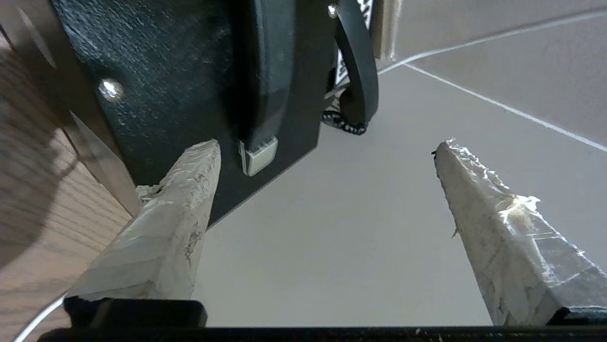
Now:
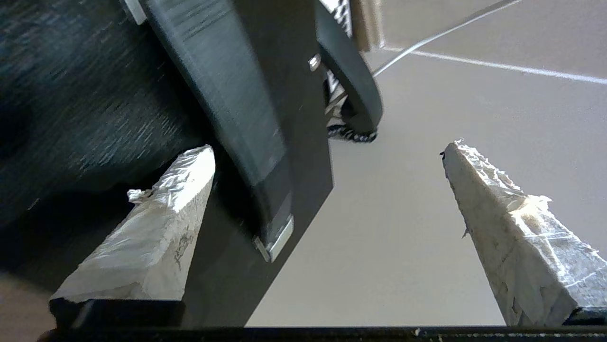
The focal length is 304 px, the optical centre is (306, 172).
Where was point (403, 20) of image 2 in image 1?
[416, 31]
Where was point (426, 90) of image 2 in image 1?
[419, 104]
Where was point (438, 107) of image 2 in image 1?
[426, 121]
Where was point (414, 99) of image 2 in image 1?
[407, 110]
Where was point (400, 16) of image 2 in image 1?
[413, 26]
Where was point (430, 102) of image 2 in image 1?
[420, 115]
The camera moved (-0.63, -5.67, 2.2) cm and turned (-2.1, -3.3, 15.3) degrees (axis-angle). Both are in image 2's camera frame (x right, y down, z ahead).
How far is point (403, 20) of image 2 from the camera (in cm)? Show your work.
Match in image 1: (416, 31)
Lens distortion: small
With the camera's turn undone = (416, 31) rotated by (2.1, 3.3, -15.3) degrees = (394, -13)
Disparity in y = -13 - 20 = -33 px
Pixels from centre = -13 - 172 = -185 px
Depth = (focal length × move down - pixels from centre × move ahead) / disparity = (304 × (-5.67) - (-185) × 2.2) / (-33) = (-1723.68 - (-407)) / (-33) = -1316.68 / (-33) = 39.9 cm
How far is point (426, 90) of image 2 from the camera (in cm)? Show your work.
Match in image 1: (419, 104)
Lens distortion: small
With the camera's turn undone = (419, 104) rotated by (2.1, 3.3, -15.3) degrees = (416, 60)
Disparity in y = 60 - 90 = -30 px
Pixels from centre = 60 - 172 = -112 px
Depth = (focal length × move down - pixels from centre × move ahead) / disparity = (304 × (-5.67) - (-112) × 2.2) / (-30) = (-1723.68 - (-246.4)) / (-30) = -1477.28 / (-30) = 49.2 cm
